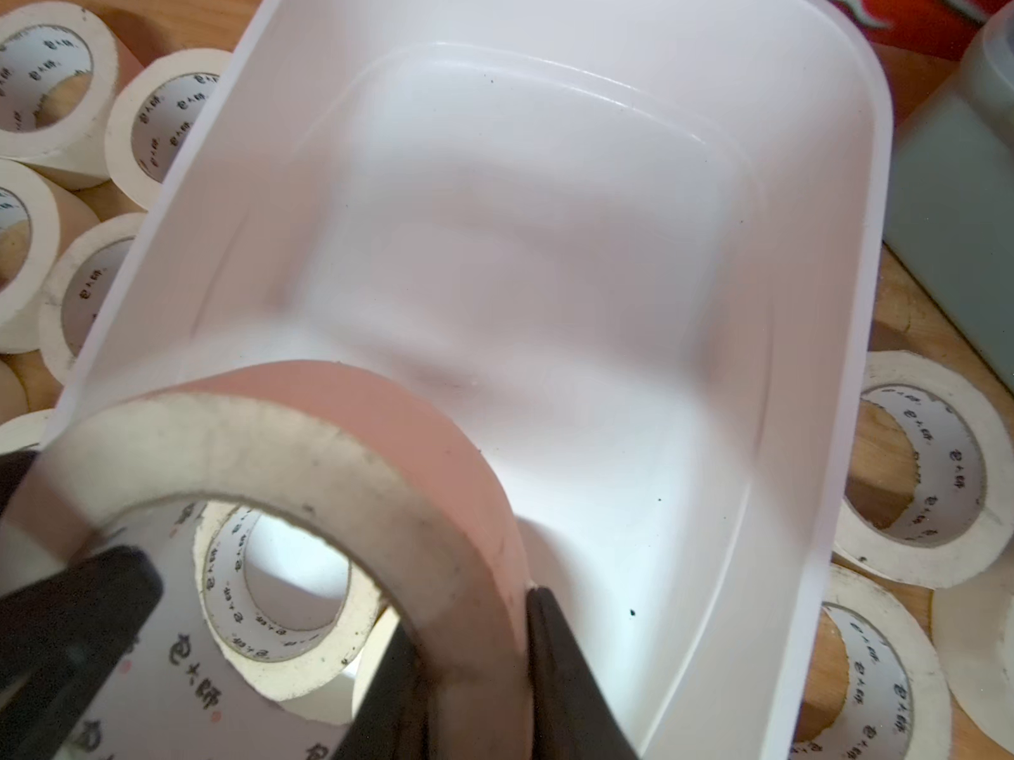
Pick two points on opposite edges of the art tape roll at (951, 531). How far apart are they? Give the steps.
Physical size: about 11.1 cm
Opposite edges: (916, 584), (955, 373)
Size in pixels = sqrt((955 - 916)^2 + (584 - 373)^2) = 215 px
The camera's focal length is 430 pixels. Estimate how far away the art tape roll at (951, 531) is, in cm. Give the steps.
Distance from the camera = focal length * physical size / size in pixels = 430 * 11.1 / 215 = 22.2 cm
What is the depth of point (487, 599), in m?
0.068
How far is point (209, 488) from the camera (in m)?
0.069
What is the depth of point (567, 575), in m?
0.252
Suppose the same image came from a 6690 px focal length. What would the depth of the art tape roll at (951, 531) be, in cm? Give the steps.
Distance from the camera = focal length * physical size / size in pixels = 6690 * 11.1 / 215 = 345.4 cm
